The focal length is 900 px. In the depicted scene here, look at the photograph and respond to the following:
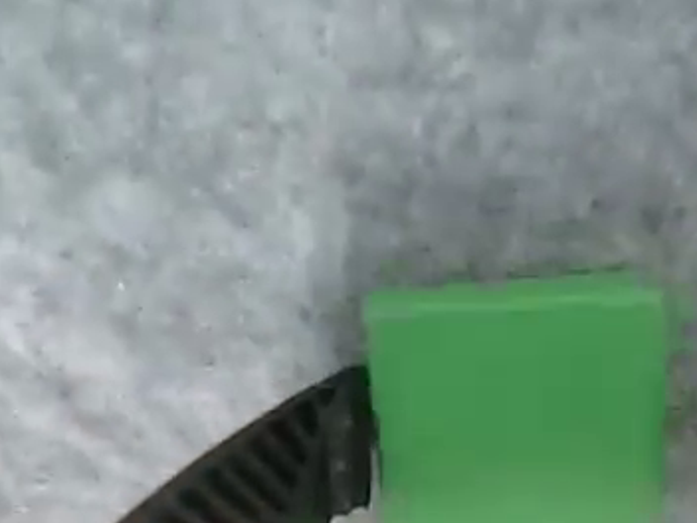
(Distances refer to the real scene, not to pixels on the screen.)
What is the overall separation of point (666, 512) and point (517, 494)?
2.5cm

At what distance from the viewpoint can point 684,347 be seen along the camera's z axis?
0.119 m

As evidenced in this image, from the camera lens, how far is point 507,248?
0.379 ft

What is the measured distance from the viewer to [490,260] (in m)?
0.116

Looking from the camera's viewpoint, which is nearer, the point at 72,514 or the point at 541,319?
the point at 541,319

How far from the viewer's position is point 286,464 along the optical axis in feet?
0.350

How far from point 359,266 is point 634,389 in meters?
0.039

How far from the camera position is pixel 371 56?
4.26 inches

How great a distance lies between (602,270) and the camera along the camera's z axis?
0.380ft

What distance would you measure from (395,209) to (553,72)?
2.6cm

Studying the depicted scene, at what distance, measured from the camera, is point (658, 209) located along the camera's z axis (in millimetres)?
112

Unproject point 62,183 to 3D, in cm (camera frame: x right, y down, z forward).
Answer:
(-3.6, -1.0, 11.6)

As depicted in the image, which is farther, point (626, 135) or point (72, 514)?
point (72, 514)

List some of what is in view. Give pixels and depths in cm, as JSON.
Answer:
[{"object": "green square", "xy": [515, 415], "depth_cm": 11.6}]

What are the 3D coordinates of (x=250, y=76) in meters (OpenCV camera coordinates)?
(-0.012, -0.023, 0.110)

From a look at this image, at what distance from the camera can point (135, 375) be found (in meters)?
0.125
